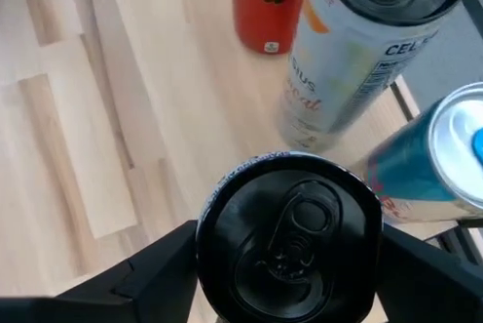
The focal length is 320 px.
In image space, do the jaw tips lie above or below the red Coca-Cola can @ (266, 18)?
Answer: below
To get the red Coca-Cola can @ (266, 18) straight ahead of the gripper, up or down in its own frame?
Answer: up
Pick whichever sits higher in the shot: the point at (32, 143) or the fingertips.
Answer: the point at (32, 143)
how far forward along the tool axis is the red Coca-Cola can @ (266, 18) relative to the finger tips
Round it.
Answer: about 15 centimeters
